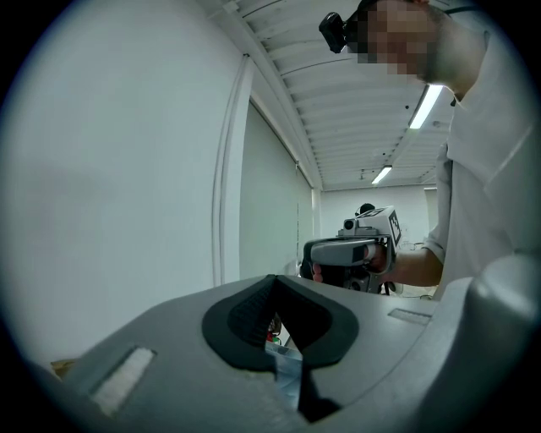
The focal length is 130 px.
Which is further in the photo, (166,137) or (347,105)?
(347,105)

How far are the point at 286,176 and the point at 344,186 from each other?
3.49m

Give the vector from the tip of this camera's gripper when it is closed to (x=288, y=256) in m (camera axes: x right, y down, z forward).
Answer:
(0.267, 0.571, 1.735)

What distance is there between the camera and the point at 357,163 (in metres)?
2.75

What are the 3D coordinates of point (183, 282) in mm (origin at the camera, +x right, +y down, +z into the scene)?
(-283, 220, 343)

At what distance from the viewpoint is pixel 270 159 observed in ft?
4.67

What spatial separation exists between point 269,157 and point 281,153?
1.527 feet

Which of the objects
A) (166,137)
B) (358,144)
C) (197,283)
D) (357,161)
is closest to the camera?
(166,137)

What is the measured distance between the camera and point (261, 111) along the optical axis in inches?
45.26

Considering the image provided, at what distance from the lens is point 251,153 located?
109.7cm

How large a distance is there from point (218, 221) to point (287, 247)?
58.63 inches

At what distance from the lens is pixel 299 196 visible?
2557 millimetres

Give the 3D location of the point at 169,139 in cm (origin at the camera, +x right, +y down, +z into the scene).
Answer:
(-32.5, -24.5, 31.2)

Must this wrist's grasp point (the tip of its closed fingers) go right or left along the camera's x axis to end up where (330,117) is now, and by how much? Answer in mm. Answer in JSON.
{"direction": "right", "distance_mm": 896}

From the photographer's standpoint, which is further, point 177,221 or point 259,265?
point 259,265

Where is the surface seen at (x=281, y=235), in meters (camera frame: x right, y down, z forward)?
(0.139, 0.265, 1.623)

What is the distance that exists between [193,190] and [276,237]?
3.944ft

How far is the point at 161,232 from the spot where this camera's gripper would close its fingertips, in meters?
0.37

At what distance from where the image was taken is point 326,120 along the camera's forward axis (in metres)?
1.60

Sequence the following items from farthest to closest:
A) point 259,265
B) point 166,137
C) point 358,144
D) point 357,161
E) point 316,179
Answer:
point 316,179, point 357,161, point 358,144, point 259,265, point 166,137

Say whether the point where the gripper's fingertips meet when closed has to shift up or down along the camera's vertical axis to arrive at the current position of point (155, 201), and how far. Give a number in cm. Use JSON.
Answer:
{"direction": "up", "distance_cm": 9.1}

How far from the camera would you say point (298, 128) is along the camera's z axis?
5.471 feet

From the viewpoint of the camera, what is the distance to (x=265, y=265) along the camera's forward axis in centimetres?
123.8

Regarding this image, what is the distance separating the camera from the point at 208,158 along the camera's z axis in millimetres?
466

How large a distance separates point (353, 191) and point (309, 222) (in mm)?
2494

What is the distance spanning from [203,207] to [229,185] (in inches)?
5.63

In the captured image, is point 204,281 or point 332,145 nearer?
point 204,281
